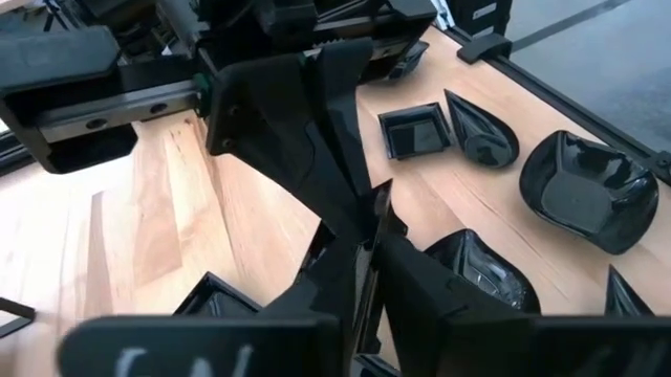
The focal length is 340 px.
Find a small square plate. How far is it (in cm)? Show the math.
Location: (415, 131)
Edges: (385, 138), (446, 124)
Apparent size = √((446 - 385)² + (138 - 124)²) = 63 px
Physical size ≈ 6.1 cm
Distance = focal length × physical size / apparent size = 340 × 6.1 / 63 = 32.9 cm
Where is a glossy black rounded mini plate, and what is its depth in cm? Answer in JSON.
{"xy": [588, 189], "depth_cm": 25.1}
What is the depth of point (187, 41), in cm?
12.9
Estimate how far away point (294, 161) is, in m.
0.137
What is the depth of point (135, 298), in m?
0.297
